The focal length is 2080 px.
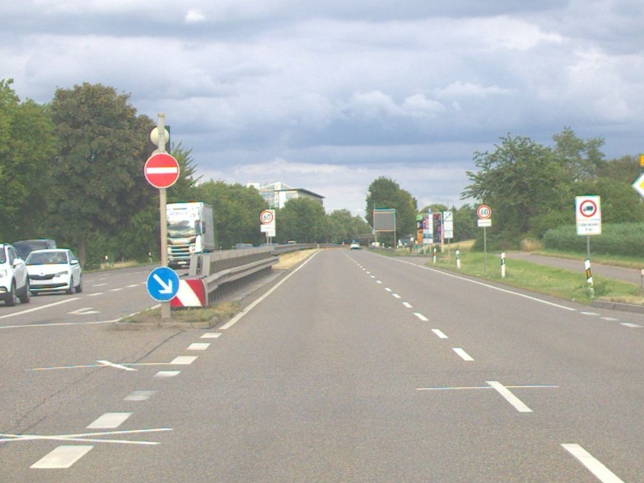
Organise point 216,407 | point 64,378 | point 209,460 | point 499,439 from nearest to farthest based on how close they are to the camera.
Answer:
point 209,460 < point 499,439 < point 216,407 < point 64,378

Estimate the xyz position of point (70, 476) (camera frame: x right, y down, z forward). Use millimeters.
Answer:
(-1632, 1512, 13546)

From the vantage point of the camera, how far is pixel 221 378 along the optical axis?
23177 millimetres

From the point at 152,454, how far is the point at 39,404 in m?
4.92

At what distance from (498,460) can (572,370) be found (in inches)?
396

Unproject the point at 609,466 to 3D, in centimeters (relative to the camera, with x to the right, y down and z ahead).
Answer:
(192, 149, 1388)

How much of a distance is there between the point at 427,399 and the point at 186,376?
4157 millimetres

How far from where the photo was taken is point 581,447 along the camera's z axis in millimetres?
15168

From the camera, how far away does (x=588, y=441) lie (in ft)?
51.7

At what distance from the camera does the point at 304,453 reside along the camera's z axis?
14901mm

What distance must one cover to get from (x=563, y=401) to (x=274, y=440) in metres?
4.77

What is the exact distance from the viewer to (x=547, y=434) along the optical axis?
16.3 metres

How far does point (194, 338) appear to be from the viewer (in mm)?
30939

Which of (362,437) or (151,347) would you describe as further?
(151,347)

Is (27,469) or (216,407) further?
(216,407)

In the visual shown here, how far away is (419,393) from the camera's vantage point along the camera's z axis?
2083cm

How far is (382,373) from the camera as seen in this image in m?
24.0

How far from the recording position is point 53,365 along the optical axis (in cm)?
2597

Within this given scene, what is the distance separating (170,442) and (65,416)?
268cm

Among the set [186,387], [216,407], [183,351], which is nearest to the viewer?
[216,407]

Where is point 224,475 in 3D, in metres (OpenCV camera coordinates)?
(-0.64, 1.51, 13.52)

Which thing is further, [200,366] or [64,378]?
[200,366]

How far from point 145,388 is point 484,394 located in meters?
3.51
